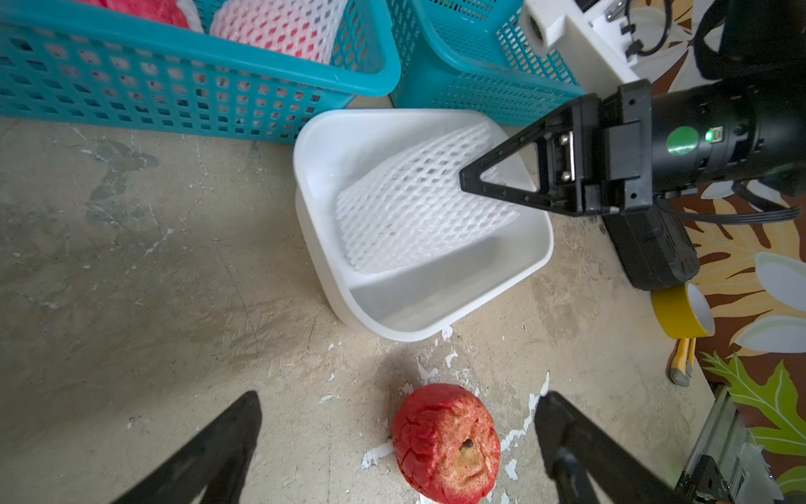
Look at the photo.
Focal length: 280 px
In this image, the white tub near (414, 306) sits on the gripper's right.
Ignoring sideways offset, the white tub near (414, 306) is ahead of the fingertips along the tool axis by 5.8 inches.
